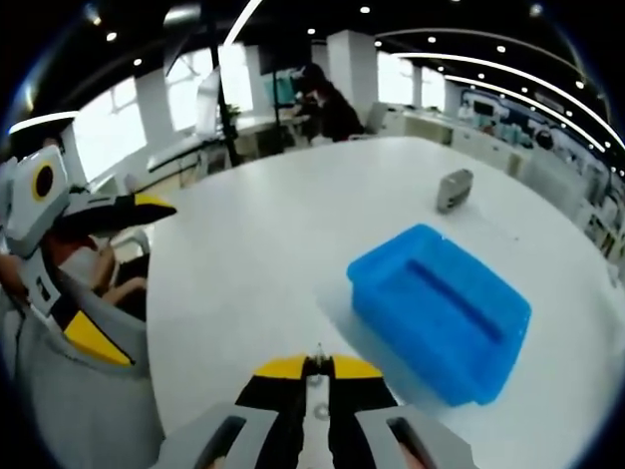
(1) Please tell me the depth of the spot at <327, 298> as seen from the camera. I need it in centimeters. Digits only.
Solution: 21.7
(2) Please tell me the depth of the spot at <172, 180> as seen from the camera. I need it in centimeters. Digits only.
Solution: 305.3
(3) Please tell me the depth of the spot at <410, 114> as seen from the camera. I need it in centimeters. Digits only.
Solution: 258.4
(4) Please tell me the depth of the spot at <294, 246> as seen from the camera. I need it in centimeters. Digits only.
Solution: 28.9
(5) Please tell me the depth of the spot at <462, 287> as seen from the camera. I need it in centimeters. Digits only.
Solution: 18.7
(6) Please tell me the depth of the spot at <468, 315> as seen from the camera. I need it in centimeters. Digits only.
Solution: 17.2
